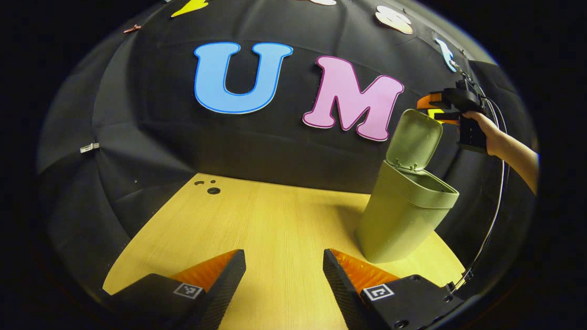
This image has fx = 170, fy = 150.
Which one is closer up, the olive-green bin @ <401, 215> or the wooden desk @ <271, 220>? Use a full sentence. Of the olive-green bin @ <401, 215> and the wooden desk @ <271, 220>, the lower depth value goes to the olive-green bin.
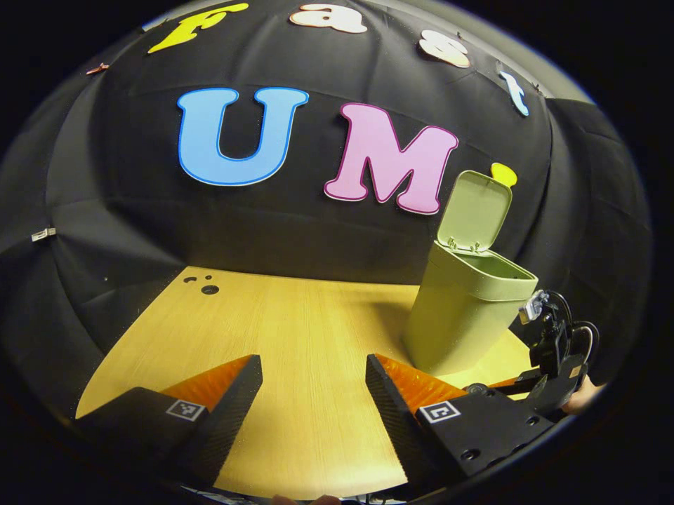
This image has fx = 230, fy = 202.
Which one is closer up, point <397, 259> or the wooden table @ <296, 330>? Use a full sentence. Of point <397, 259> and the wooden table @ <296, 330>, the lower depth value goes to the wooden table @ <296, 330>.
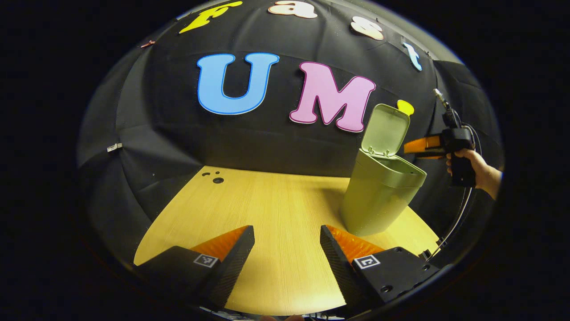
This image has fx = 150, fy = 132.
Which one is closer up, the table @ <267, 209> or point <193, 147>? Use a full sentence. Of the table @ <267, 209> and point <193, 147>, the lower depth value goes to the table @ <267, 209>.
